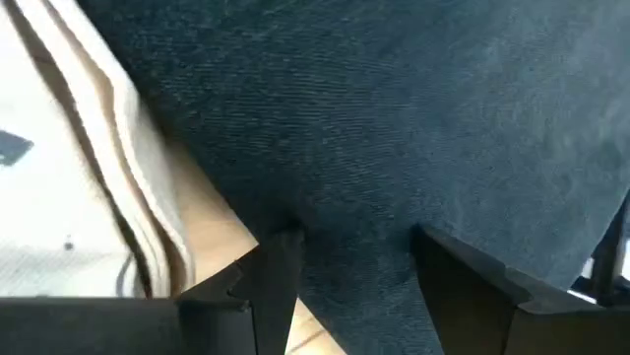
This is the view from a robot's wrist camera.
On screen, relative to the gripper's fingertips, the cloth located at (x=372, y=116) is higher.
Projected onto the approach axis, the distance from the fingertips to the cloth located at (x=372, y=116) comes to 0.018 m.
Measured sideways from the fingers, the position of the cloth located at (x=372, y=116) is 0.009 m right.
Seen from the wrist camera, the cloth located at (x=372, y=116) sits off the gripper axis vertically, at 0.038 m up.
